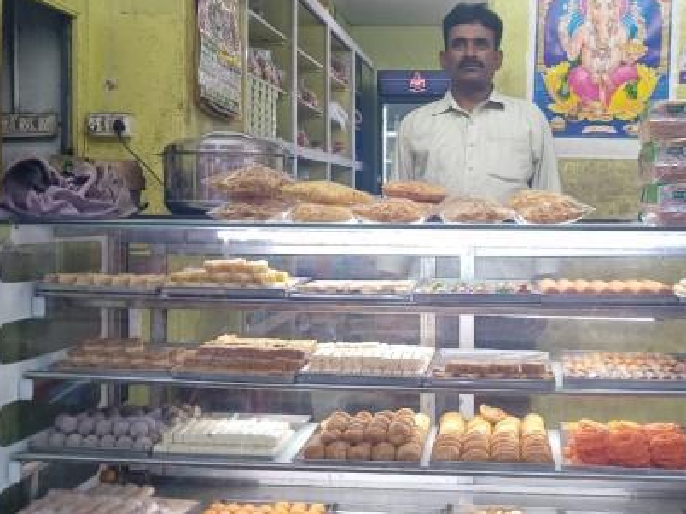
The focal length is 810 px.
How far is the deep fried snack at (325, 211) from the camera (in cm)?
257.1
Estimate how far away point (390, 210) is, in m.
2.590
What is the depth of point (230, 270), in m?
2.627
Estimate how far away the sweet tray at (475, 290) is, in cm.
250.0
